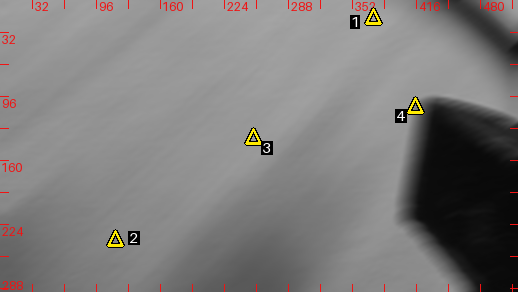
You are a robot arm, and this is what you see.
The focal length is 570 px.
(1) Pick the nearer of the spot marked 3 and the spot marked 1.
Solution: The spot marked 3.
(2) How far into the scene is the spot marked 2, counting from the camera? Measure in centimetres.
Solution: ~12 centimetres.
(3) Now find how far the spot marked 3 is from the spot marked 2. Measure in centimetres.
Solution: ~4 centimetres.
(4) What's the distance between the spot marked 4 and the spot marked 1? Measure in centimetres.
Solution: ~3 centimetres.
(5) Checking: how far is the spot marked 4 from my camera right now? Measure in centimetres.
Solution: ~15 centimetres.
